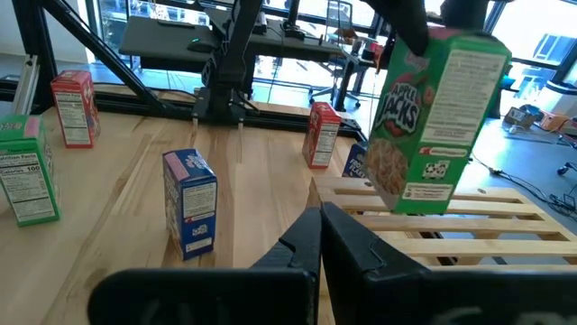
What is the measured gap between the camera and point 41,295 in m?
0.30

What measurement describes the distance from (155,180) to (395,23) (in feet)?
1.45

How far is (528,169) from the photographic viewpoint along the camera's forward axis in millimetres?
3112

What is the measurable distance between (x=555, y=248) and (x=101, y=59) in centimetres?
78.5

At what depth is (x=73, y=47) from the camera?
3136mm

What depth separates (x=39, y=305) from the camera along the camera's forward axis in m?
0.30

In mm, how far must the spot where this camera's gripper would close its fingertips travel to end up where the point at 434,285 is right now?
74

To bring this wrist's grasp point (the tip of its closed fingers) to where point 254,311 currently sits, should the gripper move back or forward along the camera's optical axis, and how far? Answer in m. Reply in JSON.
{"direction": "back", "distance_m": 0.073}

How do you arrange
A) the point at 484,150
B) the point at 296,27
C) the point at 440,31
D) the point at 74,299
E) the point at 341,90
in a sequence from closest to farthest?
the point at 440,31 < the point at 74,299 < the point at 296,27 < the point at 341,90 < the point at 484,150

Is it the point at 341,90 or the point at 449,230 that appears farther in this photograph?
the point at 341,90

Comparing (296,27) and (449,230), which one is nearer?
(449,230)

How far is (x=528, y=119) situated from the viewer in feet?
13.75

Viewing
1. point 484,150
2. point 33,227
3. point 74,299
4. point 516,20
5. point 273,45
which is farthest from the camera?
point 516,20

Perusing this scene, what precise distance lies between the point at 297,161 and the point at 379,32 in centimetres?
335.9

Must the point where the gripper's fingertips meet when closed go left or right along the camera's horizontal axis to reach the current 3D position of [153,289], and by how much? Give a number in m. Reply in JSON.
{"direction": "left", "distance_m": 0.028}

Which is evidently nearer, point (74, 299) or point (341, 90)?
point (74, 299)

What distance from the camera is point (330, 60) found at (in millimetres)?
1165

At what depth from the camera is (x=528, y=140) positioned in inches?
156.52

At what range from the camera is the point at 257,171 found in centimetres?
57.6

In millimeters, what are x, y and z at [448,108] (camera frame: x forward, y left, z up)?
(182, -96, 34)

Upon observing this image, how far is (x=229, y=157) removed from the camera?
0.60 meters

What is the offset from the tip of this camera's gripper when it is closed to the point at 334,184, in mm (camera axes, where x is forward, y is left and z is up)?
(175, -28, -2)

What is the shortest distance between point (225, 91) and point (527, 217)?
23.90 inches

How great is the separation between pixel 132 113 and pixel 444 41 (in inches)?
27.14

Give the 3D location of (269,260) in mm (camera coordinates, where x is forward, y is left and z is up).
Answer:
(63, 5, -21)

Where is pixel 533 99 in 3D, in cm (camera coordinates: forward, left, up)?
(447.1, -369.2, 97.8)

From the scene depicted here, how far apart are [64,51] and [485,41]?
4.10 metres
